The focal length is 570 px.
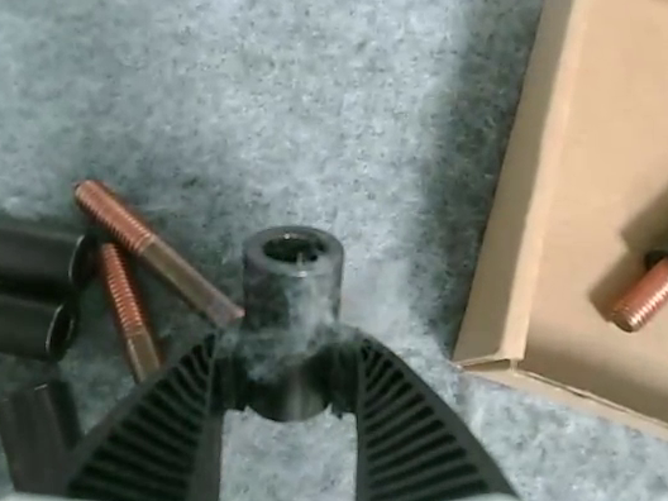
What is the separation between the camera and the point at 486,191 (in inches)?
7.20

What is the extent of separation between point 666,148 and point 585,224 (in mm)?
41

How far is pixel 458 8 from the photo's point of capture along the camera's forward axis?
198mm

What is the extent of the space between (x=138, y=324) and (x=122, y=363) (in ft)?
0.045

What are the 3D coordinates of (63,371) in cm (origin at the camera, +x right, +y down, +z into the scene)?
(-7.6, 3.4, 16.1)

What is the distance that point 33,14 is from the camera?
184mm

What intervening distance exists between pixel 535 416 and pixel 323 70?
0.413ft

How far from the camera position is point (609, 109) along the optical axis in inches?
7.51

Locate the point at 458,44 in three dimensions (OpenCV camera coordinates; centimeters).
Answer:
(4.3, -7.1, 19.5)

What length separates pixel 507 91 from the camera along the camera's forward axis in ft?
0.631

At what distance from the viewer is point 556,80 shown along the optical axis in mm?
148

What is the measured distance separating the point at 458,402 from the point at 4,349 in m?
0.125

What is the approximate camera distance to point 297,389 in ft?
0.372

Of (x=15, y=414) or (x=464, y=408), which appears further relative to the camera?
(x=464, y=408)

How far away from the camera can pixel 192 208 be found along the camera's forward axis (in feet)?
0.569

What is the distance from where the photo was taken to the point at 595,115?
19.0 centimetres

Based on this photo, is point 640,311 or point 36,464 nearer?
point 36,464

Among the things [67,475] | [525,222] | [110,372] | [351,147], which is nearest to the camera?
[67,475]

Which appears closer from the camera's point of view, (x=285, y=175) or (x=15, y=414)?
(x=15, y=414)

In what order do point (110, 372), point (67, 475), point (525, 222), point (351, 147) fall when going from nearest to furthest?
point (67, 475) → point (525, 222) → point (110, 372) → point (351, 147)

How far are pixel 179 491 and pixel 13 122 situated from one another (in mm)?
142

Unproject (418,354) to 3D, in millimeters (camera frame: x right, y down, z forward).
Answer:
(25, 31, 169)
